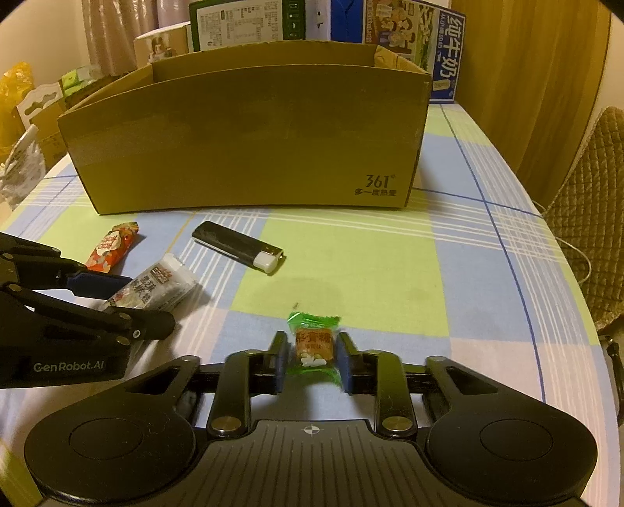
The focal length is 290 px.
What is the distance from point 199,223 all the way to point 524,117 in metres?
0.815

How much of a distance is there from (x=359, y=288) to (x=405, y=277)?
0.037 meters

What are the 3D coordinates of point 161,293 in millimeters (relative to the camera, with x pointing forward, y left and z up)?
(172, 98, -16)

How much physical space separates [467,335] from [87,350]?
0.700 ft

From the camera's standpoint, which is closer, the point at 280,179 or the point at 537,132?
the point at 280,179

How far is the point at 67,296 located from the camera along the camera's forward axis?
19.1 cm

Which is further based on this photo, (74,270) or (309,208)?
(309,208)

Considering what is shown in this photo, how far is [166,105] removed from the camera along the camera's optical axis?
0.179m

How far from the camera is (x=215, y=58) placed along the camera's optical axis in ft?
1.024

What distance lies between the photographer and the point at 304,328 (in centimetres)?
14.7

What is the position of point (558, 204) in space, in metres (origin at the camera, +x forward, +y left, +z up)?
(0.594, -0.704, 0.185)

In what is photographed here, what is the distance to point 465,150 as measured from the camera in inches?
14.29

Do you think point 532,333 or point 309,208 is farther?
point 309,208

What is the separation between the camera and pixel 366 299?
0.649ft

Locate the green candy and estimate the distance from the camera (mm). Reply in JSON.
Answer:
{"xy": [313, 343], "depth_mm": 139}

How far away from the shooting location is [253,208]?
26.5cm

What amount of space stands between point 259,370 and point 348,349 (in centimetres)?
3.6

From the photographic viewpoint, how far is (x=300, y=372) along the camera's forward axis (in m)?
0.149
